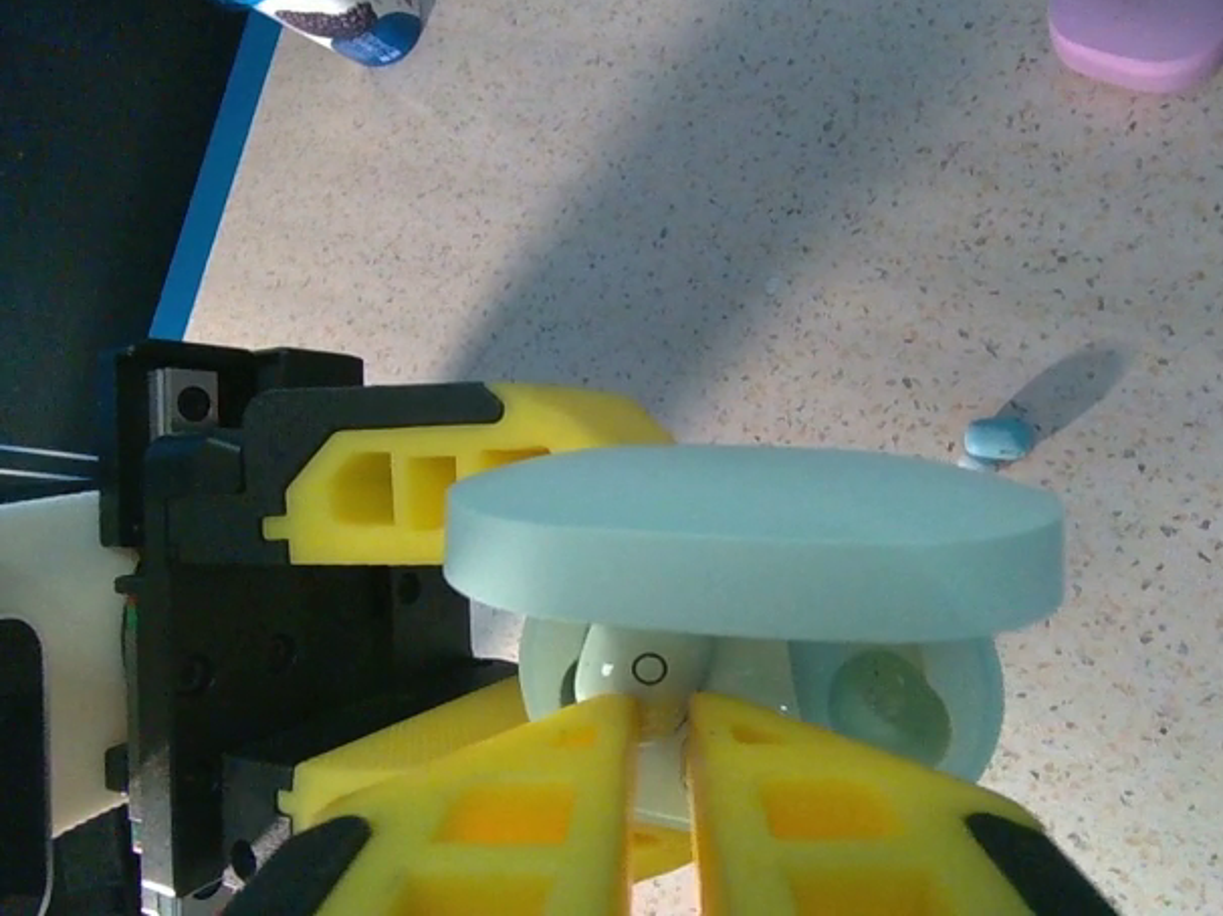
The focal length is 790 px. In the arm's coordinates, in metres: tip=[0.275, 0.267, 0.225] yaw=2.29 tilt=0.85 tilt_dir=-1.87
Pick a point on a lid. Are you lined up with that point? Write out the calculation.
Lid: at (723, 541)
Going straight down, the gripper lands at: (668, 731)
Gap right in the picture: about 0.024 m
Gap up in the picture: about 0.019 m
Picture right, in the arm's axes = (cos(yaw), sin(yaw)) = (cos(2.29), sin(2.29)) = (-0.659, 0.752)
Picture up, in the arm's axes = (-sin(yaw), cos(yaw)) = (-0.752, -0.659)
Move = gap right * picture right + gap up * picture up = 0.024 * (-0.659, 0.752) + 0.019 * (-0.752, -0.659) = (-0.030, 0.006) m
New position = tip + move = (0.275, 0.267) + (-0.030, 0.006) = (0.245, 0.273) m
Distance to move = sqrt((-0.030)^2 + 0.006^2) = 0.031 m
Lined up (within 0.02 m)? 0.031 >= 0.02, so no
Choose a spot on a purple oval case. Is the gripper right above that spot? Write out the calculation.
Purple oval case: at (1145, 19)
Going straight down, the gripper lands at: (668, 731)
Gap right in the picture: about 0.075 m
Gap up in the picture: about 0.201 m
Picture right, in the arm's axes = (cos(yaw), sin(yaw)) = (cos(2.29), sin(2.29)) = (-0.659, 0.752)
Picture up, in the arm's axes = (-sin(yaw), cos(yaw)) = (-0.752, -0.659)
Move = gap right * picture right + gap up * picture up = 0.075 * (-0.659, 0.752) + 0.201 * (-0.752, -0.659) = (-0.201, -0.076) m
New position = tip + move = (0.275, 0.267) + (-0.201, -0.076) = (0.074, 0.191) m
Distance to move = sqrt((-0.201)^2 + (-0.076)^2) = 0.215 m
Lined up (within 0.02 m)? 0.215 >= 0.02, so no
